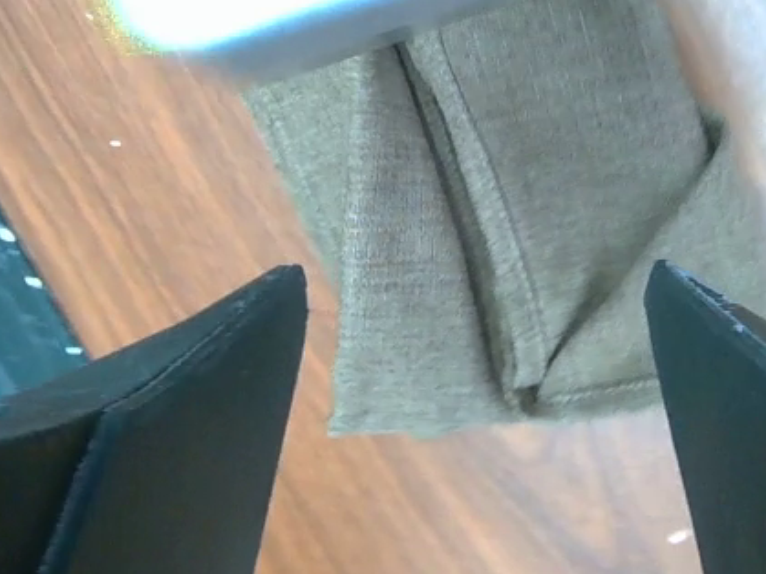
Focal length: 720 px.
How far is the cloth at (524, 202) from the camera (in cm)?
21.7
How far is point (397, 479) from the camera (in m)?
0.287
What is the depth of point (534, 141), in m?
0.231
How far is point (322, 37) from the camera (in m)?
0.074
